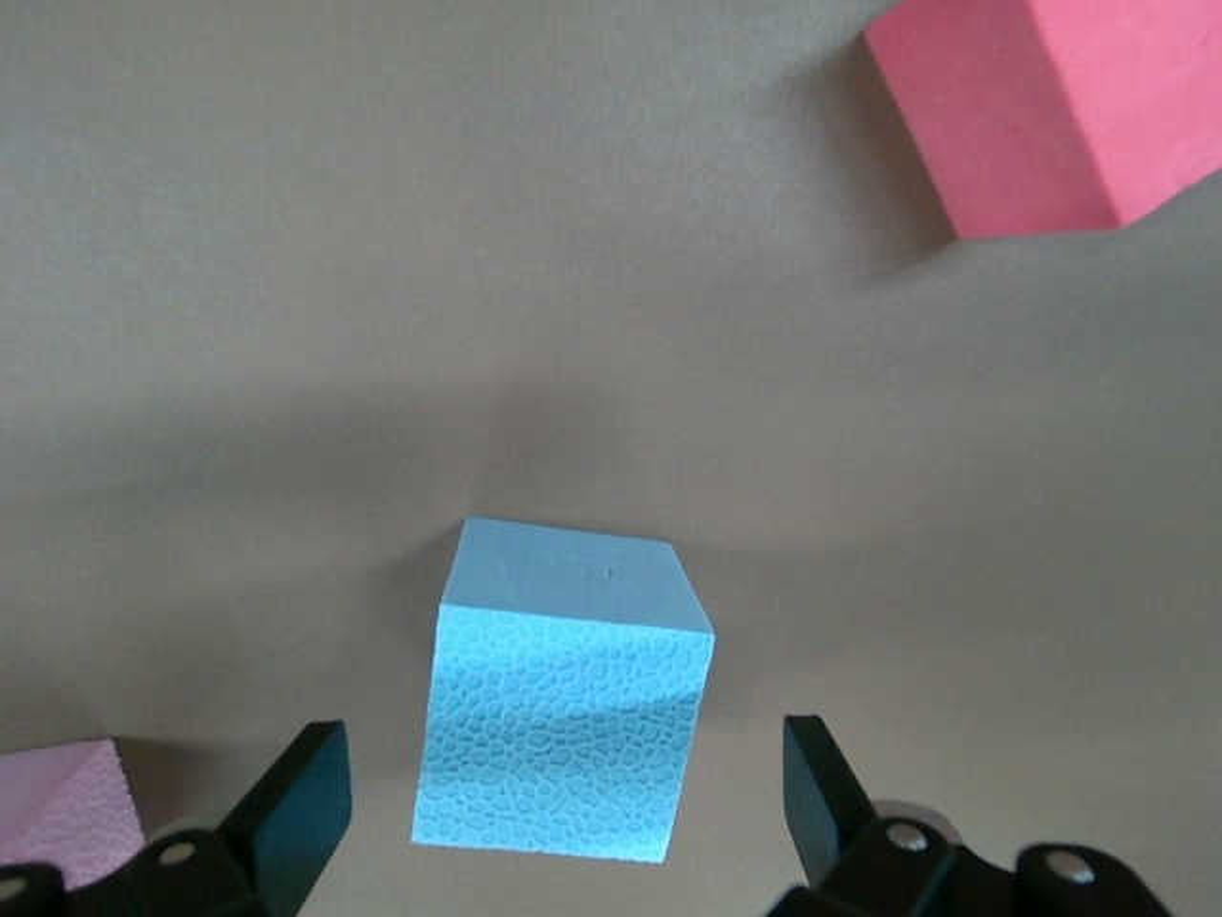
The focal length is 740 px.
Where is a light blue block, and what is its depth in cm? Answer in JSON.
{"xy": [564, 715], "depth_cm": 15.9}
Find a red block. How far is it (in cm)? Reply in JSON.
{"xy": [1051, 107], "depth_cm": 14.6}
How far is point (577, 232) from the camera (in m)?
0.194
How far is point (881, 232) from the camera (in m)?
0.201
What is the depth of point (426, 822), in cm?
16.3
